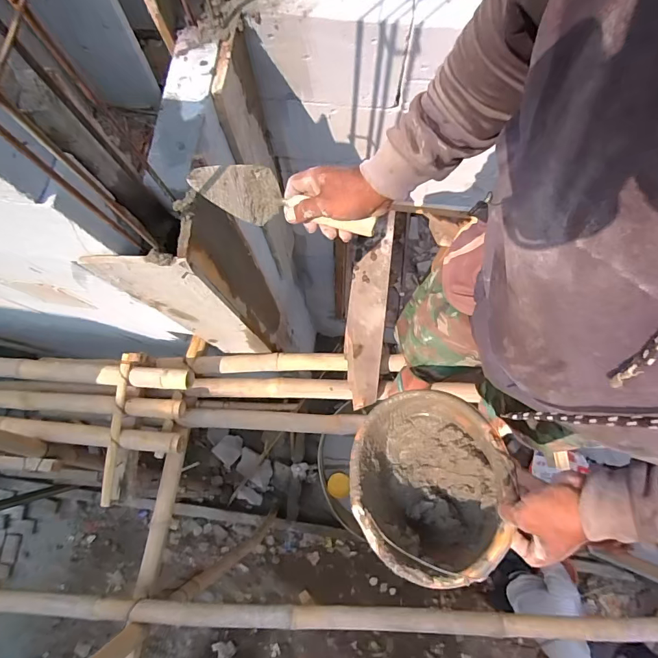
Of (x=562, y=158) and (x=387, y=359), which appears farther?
(x=387, y=359)

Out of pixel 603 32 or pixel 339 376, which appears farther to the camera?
pixel 339 376

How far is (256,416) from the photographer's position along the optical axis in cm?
137.7

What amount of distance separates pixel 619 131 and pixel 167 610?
57.79 inches

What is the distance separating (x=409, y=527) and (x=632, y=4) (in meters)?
0.684

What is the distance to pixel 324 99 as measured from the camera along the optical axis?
0.897 m

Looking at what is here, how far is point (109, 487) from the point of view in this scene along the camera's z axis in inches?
49.08

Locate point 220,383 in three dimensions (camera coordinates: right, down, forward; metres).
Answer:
(-0.359, 0.180, 1.351)

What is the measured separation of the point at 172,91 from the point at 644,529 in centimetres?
85.9

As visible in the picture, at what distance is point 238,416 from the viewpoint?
137.9cm

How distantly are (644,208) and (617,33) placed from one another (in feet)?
0.250

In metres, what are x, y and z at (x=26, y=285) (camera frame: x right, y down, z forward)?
(-0.701, -0.100, 0.943)

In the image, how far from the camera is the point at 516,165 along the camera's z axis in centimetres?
28.5

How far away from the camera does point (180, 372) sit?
4.079ft

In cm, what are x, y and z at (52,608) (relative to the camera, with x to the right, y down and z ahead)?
(-83.7, 84.5, 122.8)

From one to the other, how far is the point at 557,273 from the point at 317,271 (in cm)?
175.1

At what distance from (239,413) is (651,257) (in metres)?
1.313

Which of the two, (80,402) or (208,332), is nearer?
(208,332)

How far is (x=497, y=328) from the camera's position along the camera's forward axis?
398mm

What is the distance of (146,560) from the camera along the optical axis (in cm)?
130.1

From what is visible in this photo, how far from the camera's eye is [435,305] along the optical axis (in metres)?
0.624

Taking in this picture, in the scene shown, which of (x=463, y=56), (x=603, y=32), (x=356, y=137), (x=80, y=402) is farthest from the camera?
(x=80, y=402)

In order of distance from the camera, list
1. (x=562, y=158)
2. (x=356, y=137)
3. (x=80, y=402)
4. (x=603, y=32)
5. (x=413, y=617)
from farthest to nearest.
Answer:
1. (x=80, y=402)
2. (x=413, y=617)
3. (x=356, y=137)
4. (x=562, y=158)
5. (x=603, y=32)
